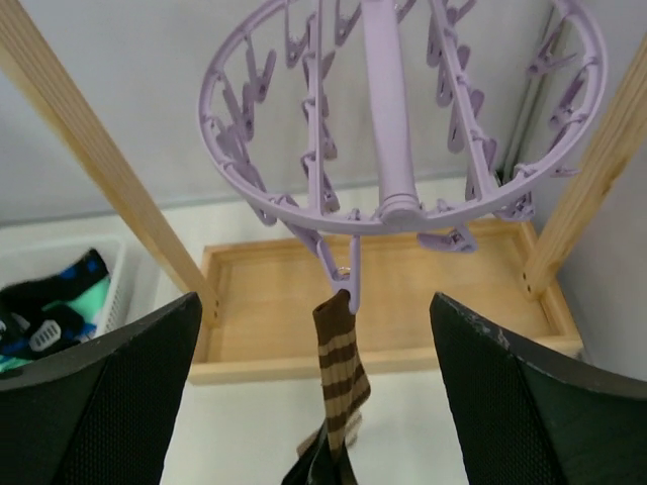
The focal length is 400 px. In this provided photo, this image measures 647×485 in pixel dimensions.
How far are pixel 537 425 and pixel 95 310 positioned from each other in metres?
0.693

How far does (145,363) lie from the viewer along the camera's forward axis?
0.103 meters

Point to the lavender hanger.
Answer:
[234,163]

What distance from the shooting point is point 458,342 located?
123mm

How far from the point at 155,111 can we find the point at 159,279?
30.9cm

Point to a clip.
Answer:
(344, 271)

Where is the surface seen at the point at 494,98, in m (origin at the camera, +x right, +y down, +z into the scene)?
(0.308, -0.265, 0.706)

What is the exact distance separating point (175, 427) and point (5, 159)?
63.7cm

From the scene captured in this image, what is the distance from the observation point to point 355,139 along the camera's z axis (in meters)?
0.769

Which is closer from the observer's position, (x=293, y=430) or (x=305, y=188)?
(x=293, y=430)

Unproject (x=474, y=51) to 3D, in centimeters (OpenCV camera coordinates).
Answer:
(24.5, -31.6, 63.7)

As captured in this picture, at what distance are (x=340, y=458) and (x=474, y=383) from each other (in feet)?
0.855

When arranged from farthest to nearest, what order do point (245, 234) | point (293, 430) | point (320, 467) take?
point (245, 234)
point (293, 430)
point (320, 467)

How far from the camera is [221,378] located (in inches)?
23.28

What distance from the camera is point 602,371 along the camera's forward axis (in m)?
0.082

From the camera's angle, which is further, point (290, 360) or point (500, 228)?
point (500, 228)

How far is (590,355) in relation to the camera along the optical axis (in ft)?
1.881

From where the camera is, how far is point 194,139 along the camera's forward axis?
0.757 m

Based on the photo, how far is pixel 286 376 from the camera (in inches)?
23.23
